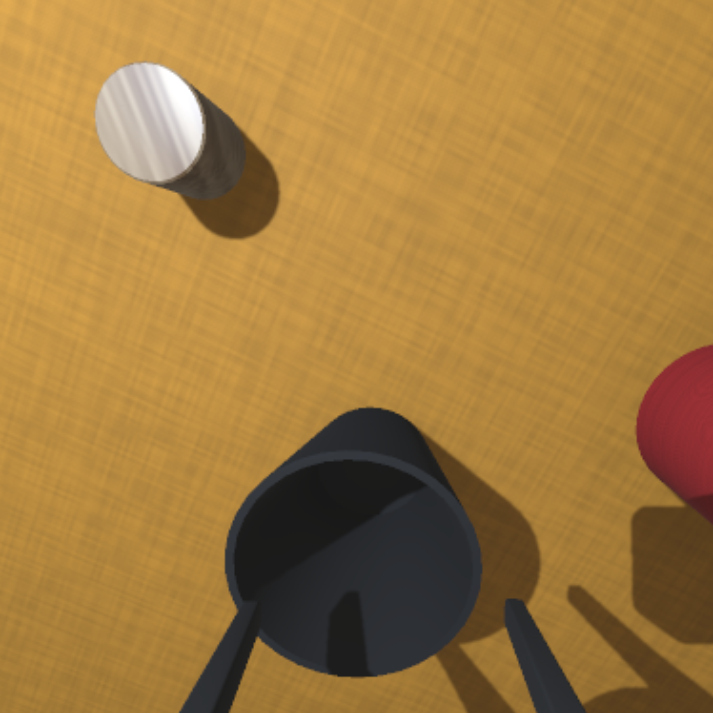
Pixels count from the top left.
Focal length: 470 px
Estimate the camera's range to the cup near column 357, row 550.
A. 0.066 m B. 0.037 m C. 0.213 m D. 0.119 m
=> C
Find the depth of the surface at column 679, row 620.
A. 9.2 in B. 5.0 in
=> A
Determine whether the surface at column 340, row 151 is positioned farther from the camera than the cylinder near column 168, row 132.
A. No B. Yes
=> B
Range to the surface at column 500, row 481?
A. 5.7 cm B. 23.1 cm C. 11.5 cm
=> B
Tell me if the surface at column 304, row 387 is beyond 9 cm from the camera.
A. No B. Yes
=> B
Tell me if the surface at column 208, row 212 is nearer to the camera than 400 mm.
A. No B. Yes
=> B
